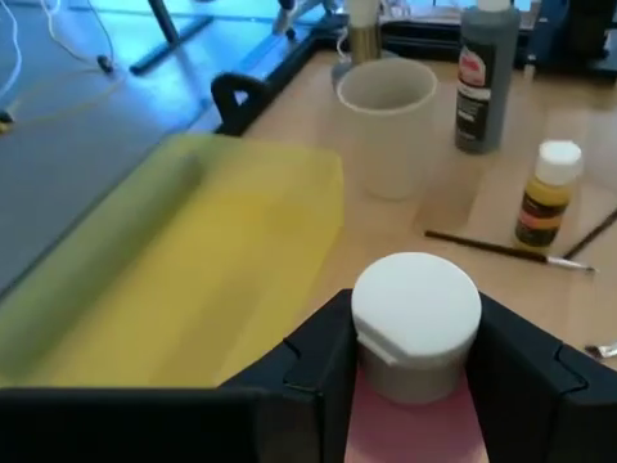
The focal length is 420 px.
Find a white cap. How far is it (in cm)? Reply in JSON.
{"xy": [558, 172], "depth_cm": 28.9}
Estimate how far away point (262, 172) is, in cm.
40.3
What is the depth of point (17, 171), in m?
1.99
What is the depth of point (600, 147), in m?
0.43
